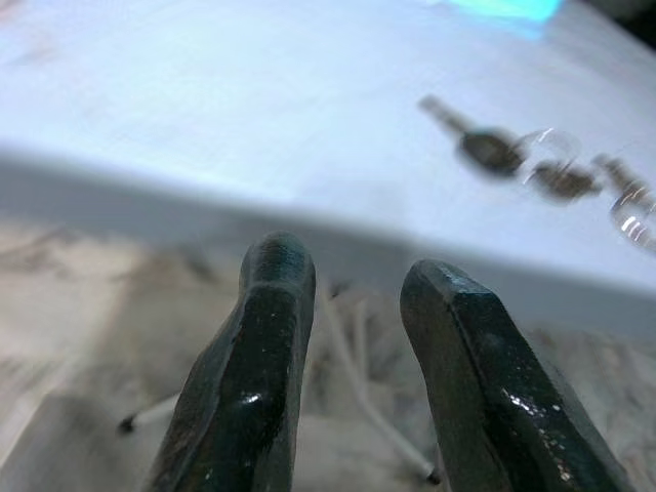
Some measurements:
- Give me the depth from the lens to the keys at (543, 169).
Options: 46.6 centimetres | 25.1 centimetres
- 25.1 centimetres
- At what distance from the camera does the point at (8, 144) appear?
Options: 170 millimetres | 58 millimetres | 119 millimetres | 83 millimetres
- 170 millimetres
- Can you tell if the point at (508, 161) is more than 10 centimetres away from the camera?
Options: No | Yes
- Yes
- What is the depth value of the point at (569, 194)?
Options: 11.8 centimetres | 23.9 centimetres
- 23.9 centimetres
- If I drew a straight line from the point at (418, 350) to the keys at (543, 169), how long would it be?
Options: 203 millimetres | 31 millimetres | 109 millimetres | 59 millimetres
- 203 millimetres
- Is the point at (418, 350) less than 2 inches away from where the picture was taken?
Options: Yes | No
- No
